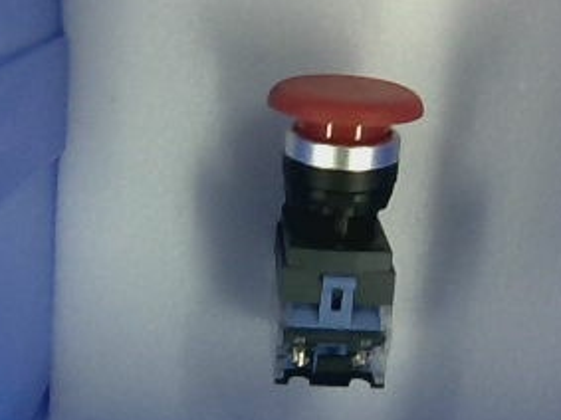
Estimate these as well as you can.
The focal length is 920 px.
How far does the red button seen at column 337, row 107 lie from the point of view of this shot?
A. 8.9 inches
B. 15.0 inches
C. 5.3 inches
A

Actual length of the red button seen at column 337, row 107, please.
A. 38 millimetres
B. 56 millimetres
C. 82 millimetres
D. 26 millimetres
A

